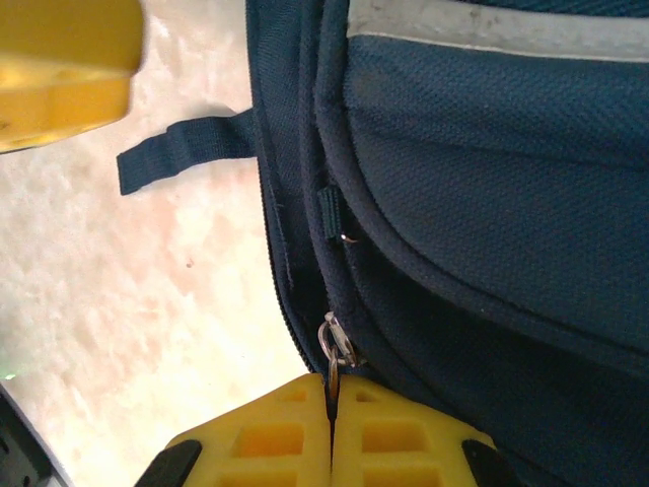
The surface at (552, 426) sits 8.8 cm from the camera.
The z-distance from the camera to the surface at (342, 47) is 8.7 cm.
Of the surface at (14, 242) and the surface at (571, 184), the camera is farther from the surface at (14, 242).
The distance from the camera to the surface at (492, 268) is 7.7 cm.
